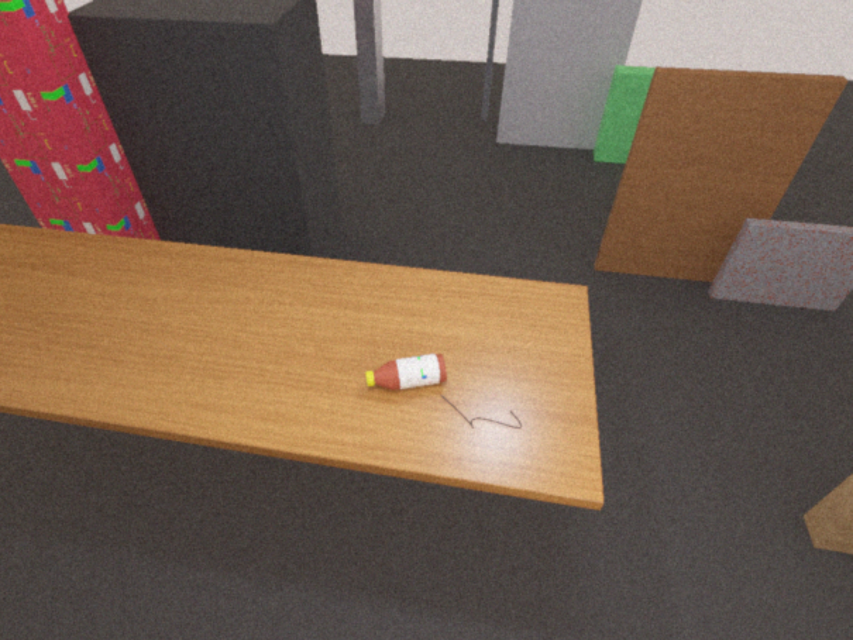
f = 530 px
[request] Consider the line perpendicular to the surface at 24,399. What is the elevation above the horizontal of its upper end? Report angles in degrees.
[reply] 90 deg
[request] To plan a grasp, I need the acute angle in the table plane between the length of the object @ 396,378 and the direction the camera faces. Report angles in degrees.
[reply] 77 deg
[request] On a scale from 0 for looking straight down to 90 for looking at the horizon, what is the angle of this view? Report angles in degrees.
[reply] 46 deg
